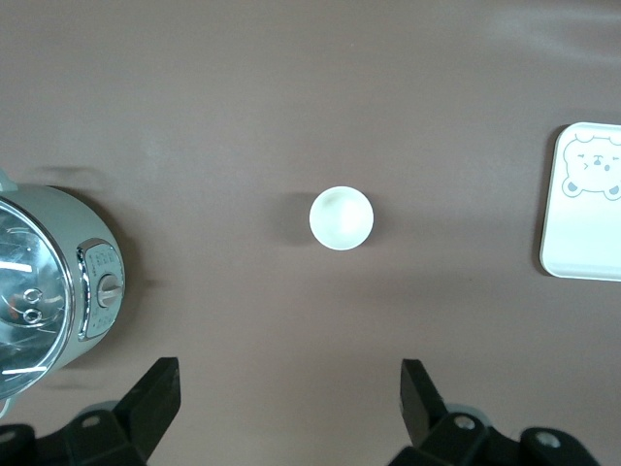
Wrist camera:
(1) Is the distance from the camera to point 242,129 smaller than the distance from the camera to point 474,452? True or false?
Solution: False
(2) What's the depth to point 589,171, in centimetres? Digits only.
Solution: 54
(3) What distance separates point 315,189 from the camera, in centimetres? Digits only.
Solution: 54
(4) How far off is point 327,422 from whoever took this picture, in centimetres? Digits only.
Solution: 57
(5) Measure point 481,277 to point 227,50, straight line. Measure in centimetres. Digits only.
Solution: 48
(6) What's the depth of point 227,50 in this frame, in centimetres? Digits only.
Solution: 51
